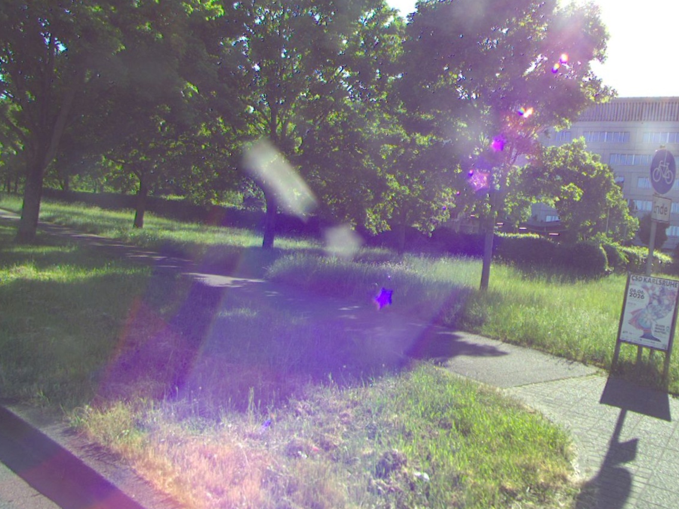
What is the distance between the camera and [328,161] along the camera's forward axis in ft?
68.5

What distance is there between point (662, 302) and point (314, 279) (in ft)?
25.1

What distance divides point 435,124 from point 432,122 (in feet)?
6.02

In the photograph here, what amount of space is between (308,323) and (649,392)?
4547 millimetres

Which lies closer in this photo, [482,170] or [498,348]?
[498,348]

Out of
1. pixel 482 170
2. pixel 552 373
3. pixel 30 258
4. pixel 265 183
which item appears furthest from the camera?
pixel 265 183

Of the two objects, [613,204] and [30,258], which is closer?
[30,258]

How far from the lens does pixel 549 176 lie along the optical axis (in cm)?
1623

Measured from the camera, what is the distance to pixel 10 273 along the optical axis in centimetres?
980

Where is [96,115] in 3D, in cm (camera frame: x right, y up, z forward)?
(-759, 424, 1982)

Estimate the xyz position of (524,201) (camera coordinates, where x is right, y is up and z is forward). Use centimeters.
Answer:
(533, 149, 1659)

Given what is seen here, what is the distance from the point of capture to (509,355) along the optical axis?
764 cm

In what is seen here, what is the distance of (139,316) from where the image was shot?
23.7 feet

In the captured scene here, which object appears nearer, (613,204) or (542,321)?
(542,321)

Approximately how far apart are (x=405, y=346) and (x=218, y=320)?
2335 millimetres

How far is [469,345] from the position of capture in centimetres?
809

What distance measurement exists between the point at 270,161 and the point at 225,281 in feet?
27.7

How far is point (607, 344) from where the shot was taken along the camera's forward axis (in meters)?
7.84

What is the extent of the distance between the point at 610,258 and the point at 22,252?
113 feet

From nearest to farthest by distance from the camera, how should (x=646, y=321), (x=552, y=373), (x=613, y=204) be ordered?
(x=552, y=373)
(x=646, y=321)
(x=613, y=204)

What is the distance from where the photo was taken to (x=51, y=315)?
704 cm

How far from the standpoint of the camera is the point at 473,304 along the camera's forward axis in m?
10.2

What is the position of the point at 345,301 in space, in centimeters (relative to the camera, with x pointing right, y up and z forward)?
(15, -90, 1183)
